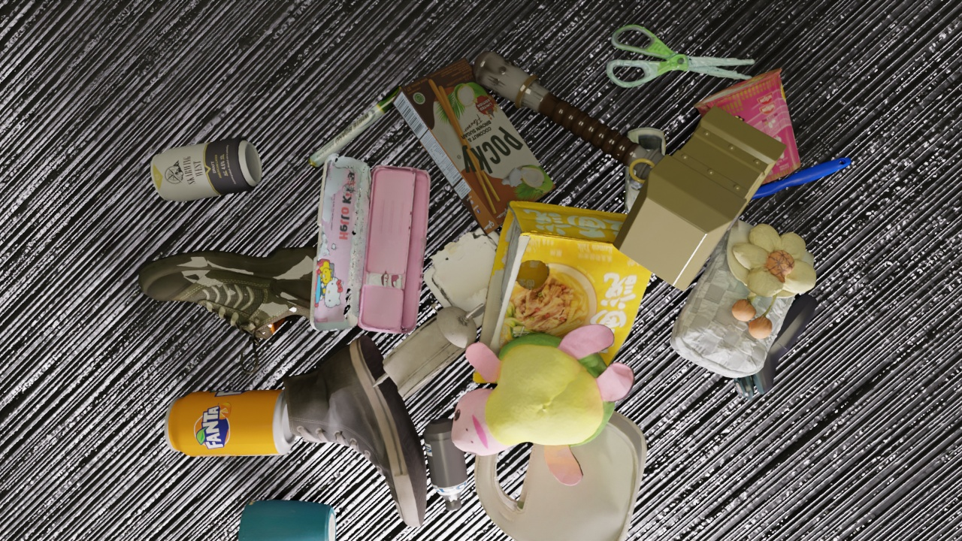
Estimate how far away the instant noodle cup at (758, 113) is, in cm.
77.4
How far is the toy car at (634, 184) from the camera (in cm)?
81.2
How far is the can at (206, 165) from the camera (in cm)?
83.2
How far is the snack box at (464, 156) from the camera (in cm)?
79.6
